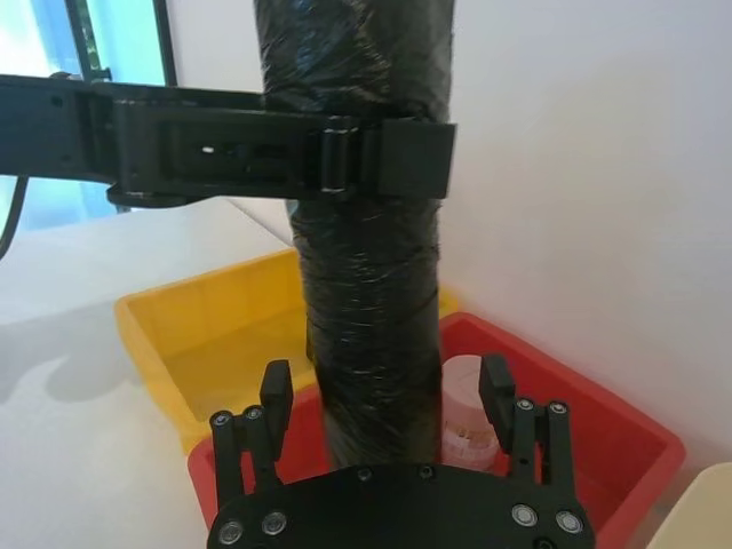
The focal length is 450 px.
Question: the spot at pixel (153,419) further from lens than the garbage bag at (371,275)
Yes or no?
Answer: Yes.

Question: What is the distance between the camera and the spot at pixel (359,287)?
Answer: Depth: 12.6 centimeters.

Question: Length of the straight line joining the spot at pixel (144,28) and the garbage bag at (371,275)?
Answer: Close to 90.4 centimeters.

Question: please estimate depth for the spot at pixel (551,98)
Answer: 28.9 centimeters from the camera.

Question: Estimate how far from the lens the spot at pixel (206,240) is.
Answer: Estimated at 59.9 centimeters.

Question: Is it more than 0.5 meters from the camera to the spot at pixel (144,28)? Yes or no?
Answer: Yes.

